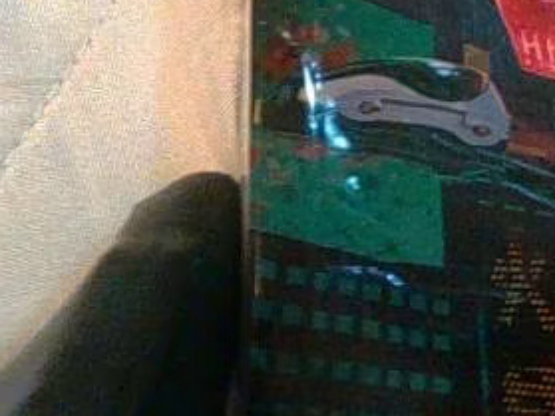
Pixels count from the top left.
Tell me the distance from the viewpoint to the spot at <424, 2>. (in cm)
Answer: 10.1 cm
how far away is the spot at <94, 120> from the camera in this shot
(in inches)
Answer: 4.1 in
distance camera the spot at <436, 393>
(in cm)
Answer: 8.7 cm
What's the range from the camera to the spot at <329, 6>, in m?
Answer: 0.100 m
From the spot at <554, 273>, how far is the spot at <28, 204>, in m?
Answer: 0.063 m
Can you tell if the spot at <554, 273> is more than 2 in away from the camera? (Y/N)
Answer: Y
